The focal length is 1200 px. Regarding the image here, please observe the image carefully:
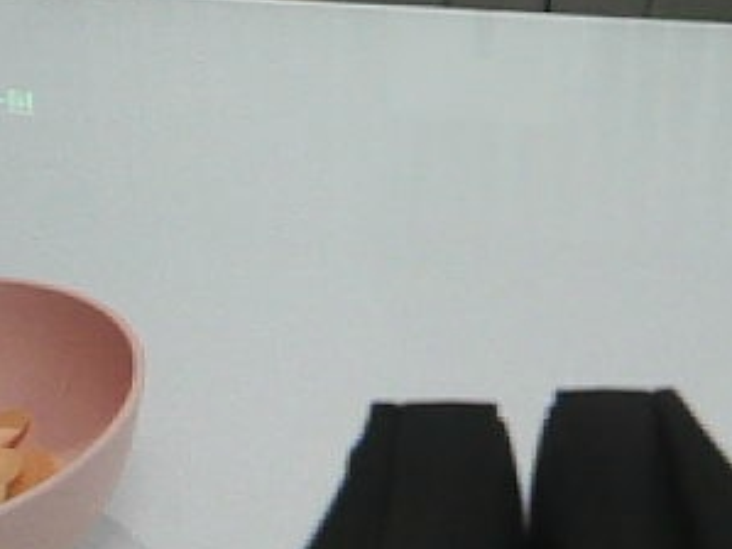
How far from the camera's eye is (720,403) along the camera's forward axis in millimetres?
456

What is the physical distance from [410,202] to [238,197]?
86mm

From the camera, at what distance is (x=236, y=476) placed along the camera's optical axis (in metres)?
0.421

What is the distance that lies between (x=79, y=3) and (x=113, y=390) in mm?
573

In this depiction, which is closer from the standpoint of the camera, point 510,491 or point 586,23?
point 510,491

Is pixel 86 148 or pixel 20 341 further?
pixel 86 148

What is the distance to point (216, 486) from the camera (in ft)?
1.369

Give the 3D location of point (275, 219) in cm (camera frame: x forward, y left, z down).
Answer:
(59.2, 4.4, -2.7)

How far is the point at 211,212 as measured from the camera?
59.8 cm

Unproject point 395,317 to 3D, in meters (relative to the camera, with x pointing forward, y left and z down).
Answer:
(0.512, -0.012, 0.018)

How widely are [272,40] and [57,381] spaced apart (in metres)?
0.460

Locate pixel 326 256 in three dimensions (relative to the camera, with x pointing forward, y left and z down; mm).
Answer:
(560, 18, -9)

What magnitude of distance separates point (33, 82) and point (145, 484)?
15.97 inches

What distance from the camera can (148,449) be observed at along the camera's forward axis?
17.13 inches

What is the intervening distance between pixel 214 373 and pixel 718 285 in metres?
0.226

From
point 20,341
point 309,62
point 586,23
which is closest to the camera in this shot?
point 20,341

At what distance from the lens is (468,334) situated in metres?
0.500

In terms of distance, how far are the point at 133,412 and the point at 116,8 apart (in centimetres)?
59.7

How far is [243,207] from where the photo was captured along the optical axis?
0.603 meters

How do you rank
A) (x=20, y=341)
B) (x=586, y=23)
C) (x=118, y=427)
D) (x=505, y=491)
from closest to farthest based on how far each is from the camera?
1. (x=505, y=491)
2. (x=118, y=427)
3. (x=20, y=341)
4. (x=586, y=23)

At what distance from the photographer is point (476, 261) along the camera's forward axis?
0.555 meters

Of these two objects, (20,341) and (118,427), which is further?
(20,341)

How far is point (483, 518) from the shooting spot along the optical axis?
0.099 metres
